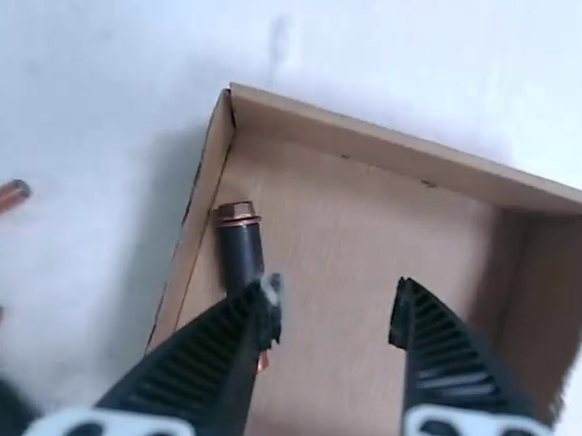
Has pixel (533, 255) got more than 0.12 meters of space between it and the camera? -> Yes
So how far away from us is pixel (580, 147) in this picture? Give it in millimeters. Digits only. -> 221
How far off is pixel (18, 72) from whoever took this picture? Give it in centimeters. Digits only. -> 20.1
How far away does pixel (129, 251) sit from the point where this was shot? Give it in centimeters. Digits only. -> 20.6
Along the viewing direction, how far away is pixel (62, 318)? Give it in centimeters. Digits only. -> 20.5
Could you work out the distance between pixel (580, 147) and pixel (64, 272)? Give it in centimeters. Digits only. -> 24.6
